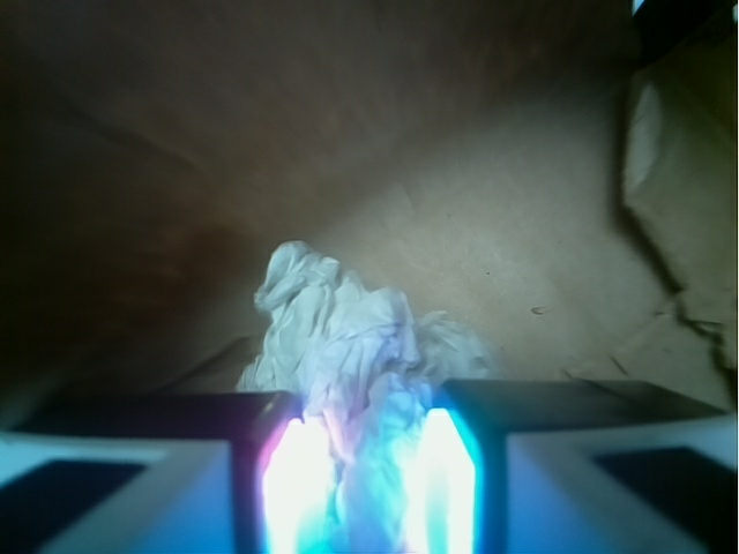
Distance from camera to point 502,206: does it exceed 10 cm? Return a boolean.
True
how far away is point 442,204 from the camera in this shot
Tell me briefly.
Approximately 15.5 cm.
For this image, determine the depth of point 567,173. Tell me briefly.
Roughly 15.6 cm from the viewpoint.
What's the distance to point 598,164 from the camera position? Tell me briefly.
Roughly 15.6 cm from the viewpoint.
